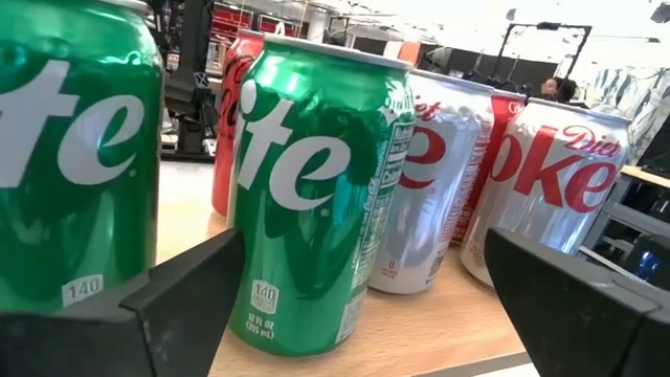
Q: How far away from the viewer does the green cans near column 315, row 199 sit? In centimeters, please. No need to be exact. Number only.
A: 11
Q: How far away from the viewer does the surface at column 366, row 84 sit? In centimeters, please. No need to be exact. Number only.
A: 11
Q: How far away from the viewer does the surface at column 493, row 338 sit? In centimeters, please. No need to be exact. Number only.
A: 19
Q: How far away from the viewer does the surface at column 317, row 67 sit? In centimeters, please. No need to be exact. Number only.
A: 10
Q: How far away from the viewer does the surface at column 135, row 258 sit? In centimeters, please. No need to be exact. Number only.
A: 13
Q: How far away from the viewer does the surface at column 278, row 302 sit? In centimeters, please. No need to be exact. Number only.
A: 13
